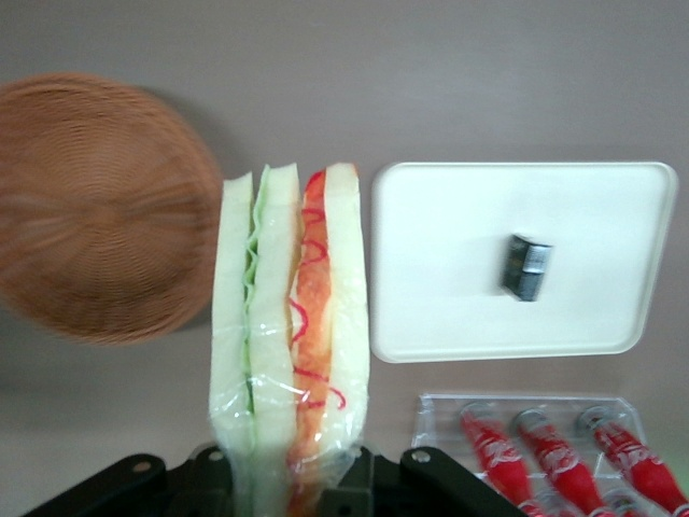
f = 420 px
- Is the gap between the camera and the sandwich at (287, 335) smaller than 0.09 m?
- No.
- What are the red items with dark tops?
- Small cola bottles
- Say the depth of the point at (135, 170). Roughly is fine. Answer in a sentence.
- The range from the camera to the point at (135, 170) is 0.47 m.
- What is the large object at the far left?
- Basket
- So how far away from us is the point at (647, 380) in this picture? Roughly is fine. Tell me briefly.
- The scene depth at the point at (647, 380) is 0.62 m.
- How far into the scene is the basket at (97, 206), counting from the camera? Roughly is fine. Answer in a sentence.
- The basket at (97, 206) lies at roughly 0.49 m from the camera.
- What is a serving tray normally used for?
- It is used for holding or carrying food and other items.
